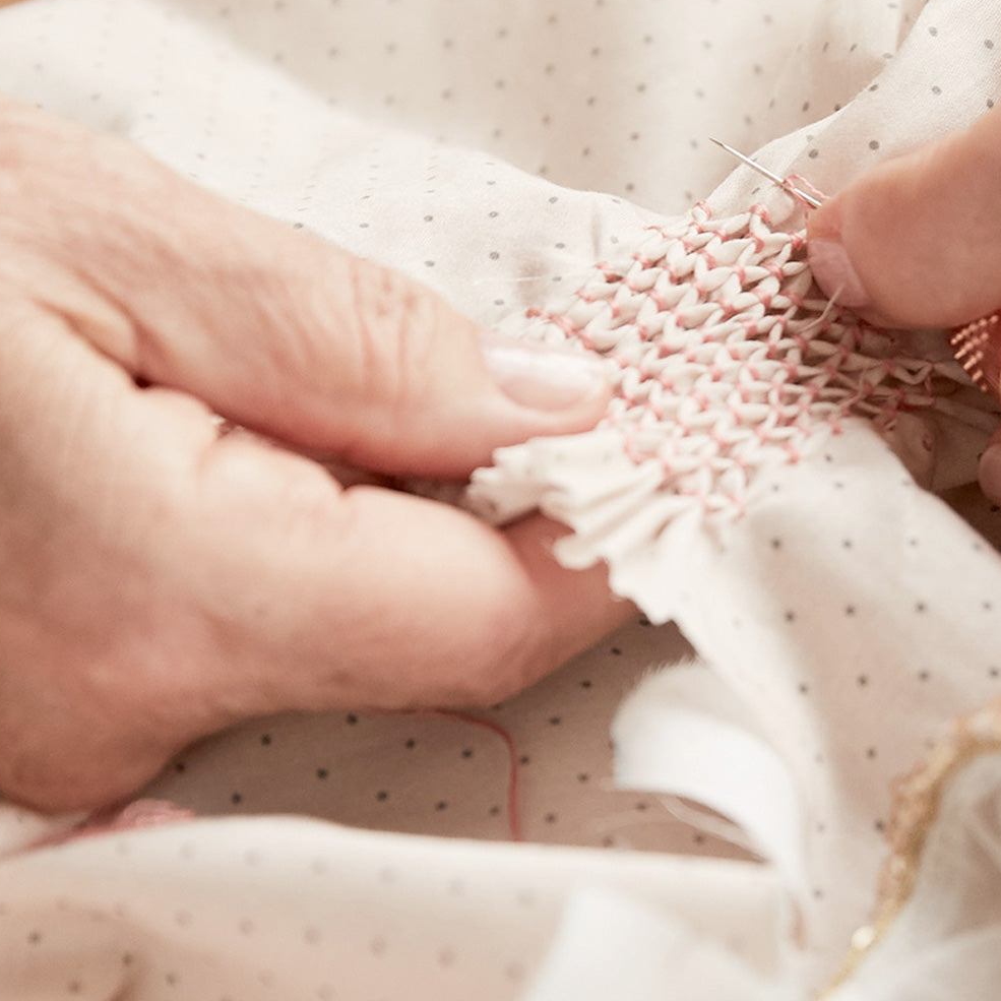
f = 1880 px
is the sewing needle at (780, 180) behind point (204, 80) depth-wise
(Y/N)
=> N
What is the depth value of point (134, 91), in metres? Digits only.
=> 0.262
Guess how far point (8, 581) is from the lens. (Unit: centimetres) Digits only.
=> 19.8
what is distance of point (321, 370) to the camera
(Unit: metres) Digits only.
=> 0.207
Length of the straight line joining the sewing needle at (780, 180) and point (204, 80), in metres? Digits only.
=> 0.092
